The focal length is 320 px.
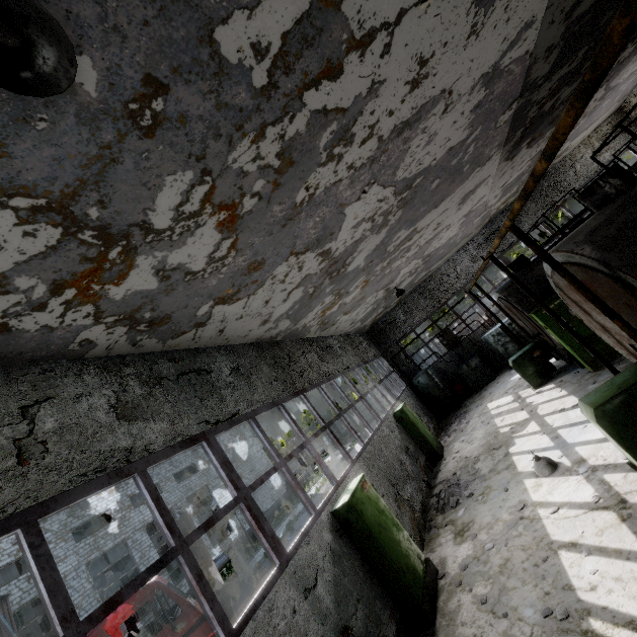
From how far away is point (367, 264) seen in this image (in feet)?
34.1

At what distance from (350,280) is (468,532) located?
24.0ft

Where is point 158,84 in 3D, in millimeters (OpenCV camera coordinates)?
(-1363, -1996, 2765)

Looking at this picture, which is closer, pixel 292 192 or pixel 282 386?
pixel 292 192

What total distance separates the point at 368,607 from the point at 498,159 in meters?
12.5

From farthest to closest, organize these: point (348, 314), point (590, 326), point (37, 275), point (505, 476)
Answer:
point (348, 314)
point (505, 476)
point (590, 326)
point (37, 275)

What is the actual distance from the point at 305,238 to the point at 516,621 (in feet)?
23.1

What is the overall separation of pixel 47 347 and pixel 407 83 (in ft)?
20.6

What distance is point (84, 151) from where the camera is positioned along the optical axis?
110 inches

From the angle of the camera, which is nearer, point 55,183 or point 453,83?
point 55,183

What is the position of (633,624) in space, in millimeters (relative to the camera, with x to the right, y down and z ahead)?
(3618, 3510, 3720)

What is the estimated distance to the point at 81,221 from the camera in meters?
3.26

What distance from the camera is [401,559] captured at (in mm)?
6441

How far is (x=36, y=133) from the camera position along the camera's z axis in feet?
8.19

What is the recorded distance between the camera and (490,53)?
5579mm

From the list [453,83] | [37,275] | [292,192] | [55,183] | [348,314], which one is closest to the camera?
[55,183]

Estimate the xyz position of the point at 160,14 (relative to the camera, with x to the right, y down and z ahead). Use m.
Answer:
(-1.18, -2.27, 2.42)

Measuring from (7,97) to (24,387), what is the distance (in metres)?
3.38

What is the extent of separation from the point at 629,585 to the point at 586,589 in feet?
1.76

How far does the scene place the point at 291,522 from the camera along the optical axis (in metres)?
24.0

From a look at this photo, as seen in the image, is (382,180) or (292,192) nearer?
(292,192)

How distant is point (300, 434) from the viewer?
7.88 meters

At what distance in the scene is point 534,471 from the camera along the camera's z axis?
7.75 m
